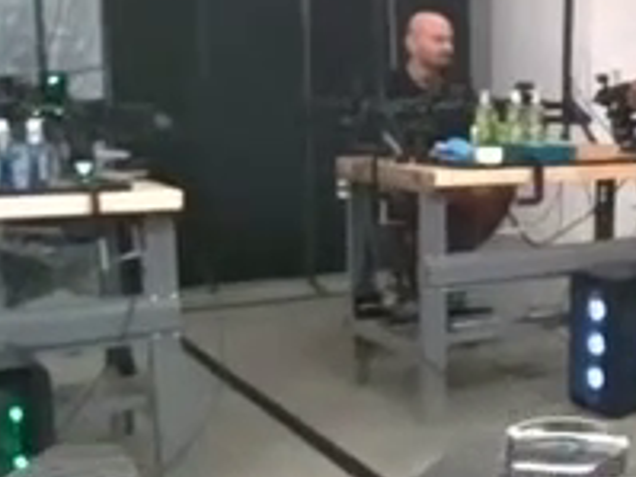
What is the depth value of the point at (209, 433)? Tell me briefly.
The depth of the point at (209, 433) is 347.0 centimetres.
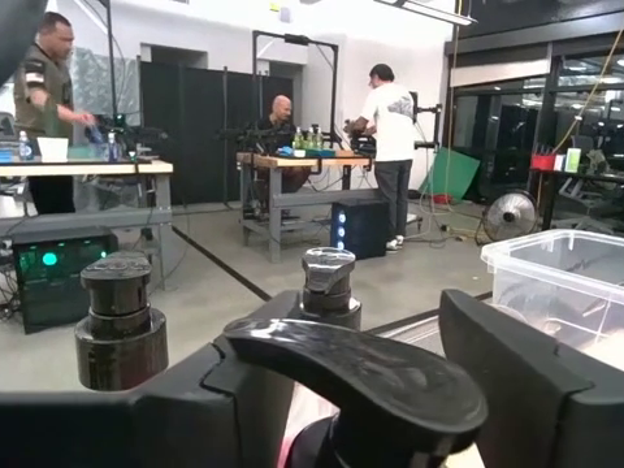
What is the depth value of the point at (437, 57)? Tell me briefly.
The depth of the point at (437, 57) is 537.7 centimetres.
